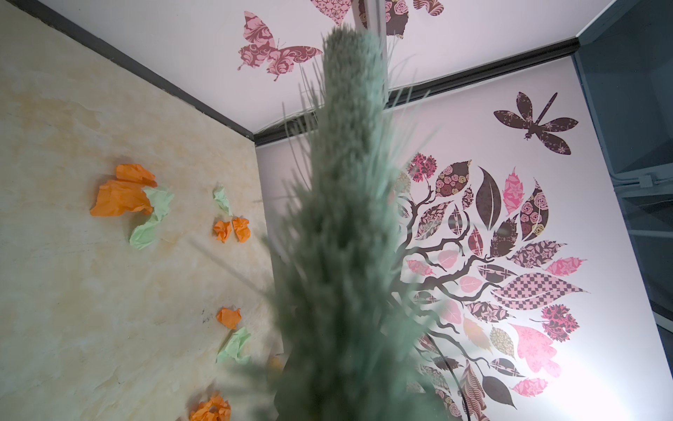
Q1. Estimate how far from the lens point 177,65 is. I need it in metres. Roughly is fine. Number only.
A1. 0.47

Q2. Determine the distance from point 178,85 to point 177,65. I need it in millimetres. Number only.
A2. 53

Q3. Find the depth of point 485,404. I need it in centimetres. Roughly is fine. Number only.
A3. 63

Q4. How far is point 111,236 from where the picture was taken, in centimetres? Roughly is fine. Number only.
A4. 32

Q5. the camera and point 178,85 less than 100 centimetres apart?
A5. Yes.

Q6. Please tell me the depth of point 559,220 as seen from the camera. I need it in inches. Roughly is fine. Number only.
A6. 24

